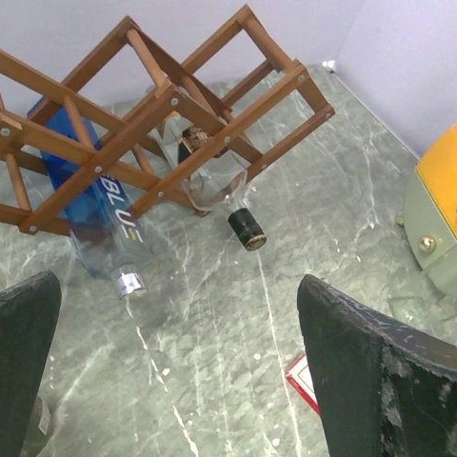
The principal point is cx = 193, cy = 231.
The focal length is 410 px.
1. Find the blue bottle in the camera frame (x right, y down, z forward) and report its coordinates in metres.
-0.087, 0.018, 0.439
